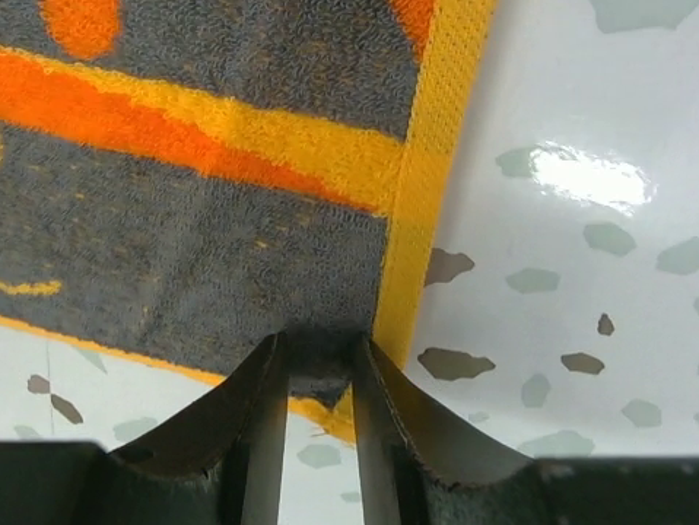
Work out how far the spot at pixel (355, 312) is from the camera's viewpoint. In centimetres, please. Round it. ~14 centimeters
What distance separates the spot at pixel (79, 137) from the camera (centimetres)? Round it. ~13 centimeters
Range to the spot at pixel (256, 209) (centimetres)? Round it. ~14 centimeters
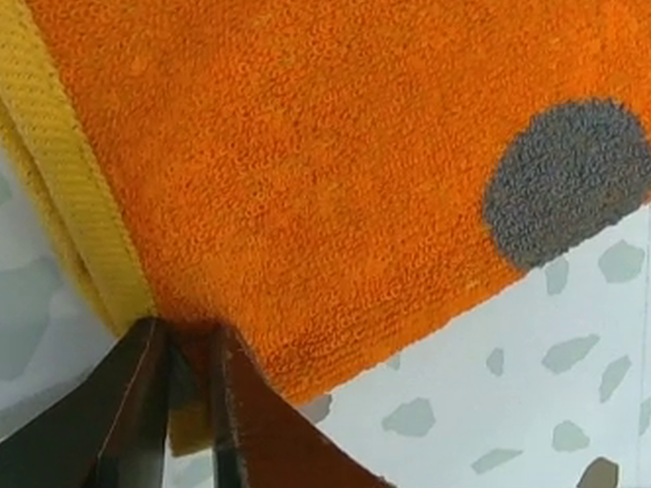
Work out how far the spot at pixel (636, 204) is from the camera's viewpoint. In centimetres, please. Round it. ~17 centimeters
What distance separates the spot at pixel (181, 438) from the camera (centimetres)? Round it. ~15 centimeters
Range to the spot at pixel (61, 377) (centimetres)? Round it. ~15 centimeters
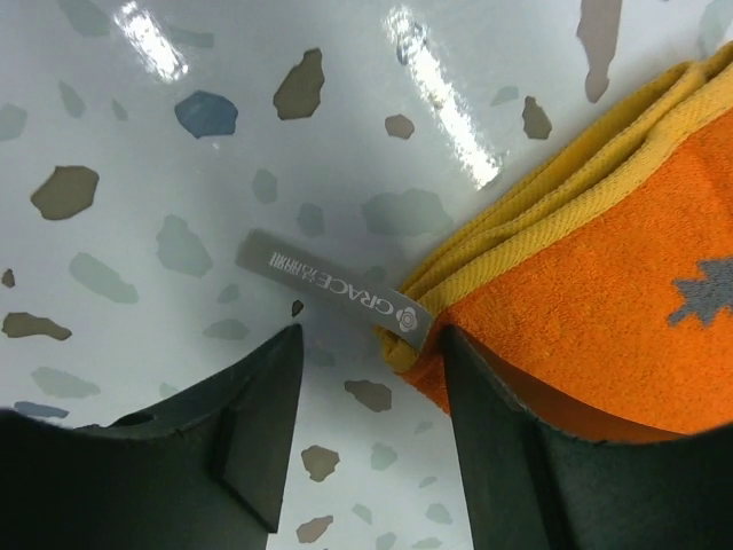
Work out how far the spot at pixel (186, 104) is from the camera's viewpoint. In centimetres, please. Round it. ~12 centimeters
What distance separates the spot at pixel (443, 26) from the camera (centimetres)? Round it. ~12 centimeters
Range to the spot at pixel (283, 453) (centimetres)? Round it. ~12 centimeters
